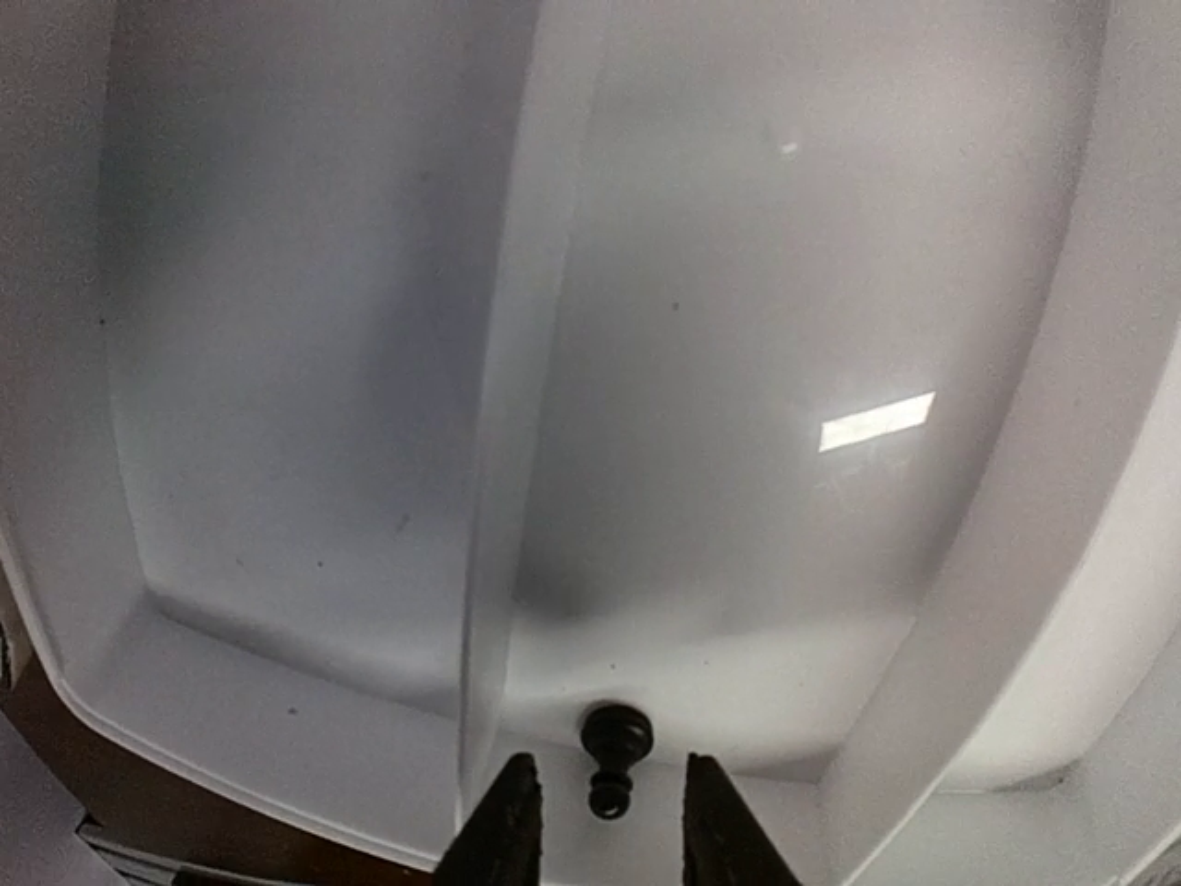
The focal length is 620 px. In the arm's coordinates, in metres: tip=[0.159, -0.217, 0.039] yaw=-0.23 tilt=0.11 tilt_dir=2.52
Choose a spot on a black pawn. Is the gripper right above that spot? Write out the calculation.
Black pawn: pixel (613, 737)
Going straight down, the gripper lands at: (628, 669)
Gap right in the picture: about -0.002 m
Gap up in the picture: about -0.015 m
Picture right, in the arm's axes = (cos(yaw), sin(yaw)) = (cos(-0.23), sin(-0.23)) = (0.974, -0.228)
Picture up, in the arm's axes = (-sin(yaw), cos(yaw)) = (0.228, 0.974)
Move = gap right * picture right + gap up * picture up = -0.002 * (0.974, -0.228) + (-0.015) * (0.228, 0.974) = (-0.005, -0.014) m
New position = tip + move = (0.159, -0.217) + (-0.005, -0.014) = (0.154, -0.231) m
Length of the move = sqrt((-0.005)^2 + (-0.014)^2) = 0.015 m
Lined up (within 0.02 m)? 0.015 < 0.02, so yes
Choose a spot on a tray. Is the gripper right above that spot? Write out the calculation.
Tray: pixel (831, 277)
Going straight down, the gripper lands at: (628, 669)
Gap right in the picture: about 0.030 m
Gap up in the picture: about 0.078 m
Picture right, in the arm's axes = (cos(yaw), sin(yaw)) = (cos(-0.23), sin(-0.23)) = (0.974, -0.228)
Picture up, in the arm's axes = (-sin(yaw), cos(yaw)) = (0.228, 0.974)
Move = gap right * picture right + gap up * picture up = 0.030 * (0.974, -0.228) + 0.078 * (0.228, 0.974) = (0.047, 0.069) m
New position = tip + move = (0.159, -0.217) + (0.047, 0.069) = (0.206, -0.148) m
Length of the move = sqrt(0.047^2 + 0.069^2) = 0.083 m
Lined up (within 0.02 m)? 0.083 >= 0.02, so no
